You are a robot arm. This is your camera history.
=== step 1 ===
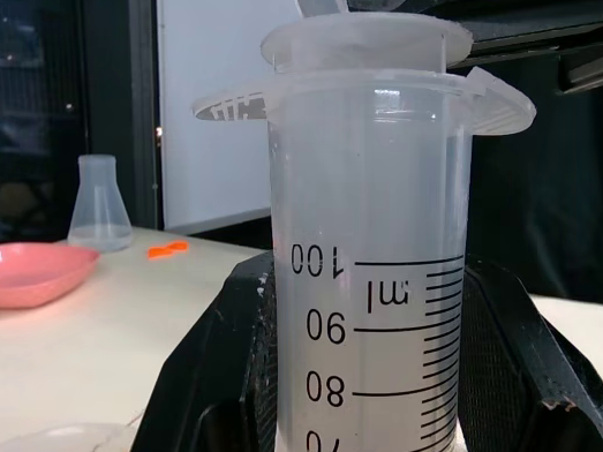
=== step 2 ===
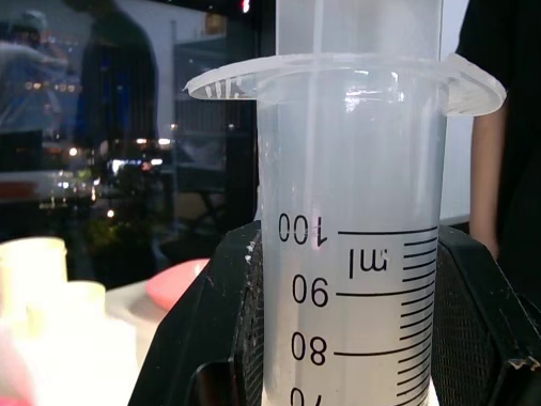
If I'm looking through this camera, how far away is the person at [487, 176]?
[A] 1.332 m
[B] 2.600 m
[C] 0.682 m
[C] 0.682 m
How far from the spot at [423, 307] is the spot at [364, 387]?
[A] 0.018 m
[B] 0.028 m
[A] 0.018 m
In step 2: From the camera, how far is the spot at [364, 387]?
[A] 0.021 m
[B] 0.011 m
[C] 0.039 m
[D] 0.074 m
[D] 0.074 m
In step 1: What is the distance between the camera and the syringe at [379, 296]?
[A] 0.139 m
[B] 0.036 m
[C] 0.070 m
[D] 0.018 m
[C] 0.070 m
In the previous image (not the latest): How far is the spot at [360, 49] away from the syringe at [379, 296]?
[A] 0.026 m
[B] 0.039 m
[B] 0.039 m
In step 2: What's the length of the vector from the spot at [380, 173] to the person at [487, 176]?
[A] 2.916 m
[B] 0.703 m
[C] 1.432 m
[B] 0.703 m
